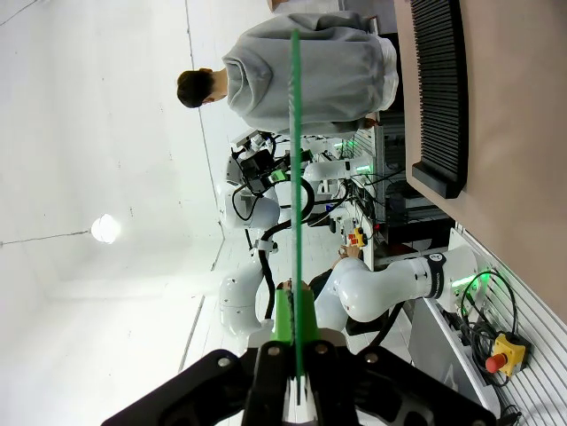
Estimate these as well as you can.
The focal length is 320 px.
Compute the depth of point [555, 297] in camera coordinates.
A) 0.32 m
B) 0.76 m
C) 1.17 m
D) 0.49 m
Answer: A
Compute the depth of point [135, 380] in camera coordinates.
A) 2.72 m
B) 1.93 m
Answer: A
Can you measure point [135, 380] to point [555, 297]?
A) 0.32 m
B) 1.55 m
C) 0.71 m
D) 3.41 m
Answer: D
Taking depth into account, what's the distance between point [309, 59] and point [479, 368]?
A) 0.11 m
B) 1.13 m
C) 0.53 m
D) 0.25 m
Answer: B
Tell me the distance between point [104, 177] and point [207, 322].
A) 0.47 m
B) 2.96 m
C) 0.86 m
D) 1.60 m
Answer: B
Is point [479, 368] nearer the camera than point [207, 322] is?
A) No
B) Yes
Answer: B
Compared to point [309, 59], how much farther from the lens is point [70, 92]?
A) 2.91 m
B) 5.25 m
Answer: A
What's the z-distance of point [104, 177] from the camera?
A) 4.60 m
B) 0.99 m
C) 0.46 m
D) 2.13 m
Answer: A
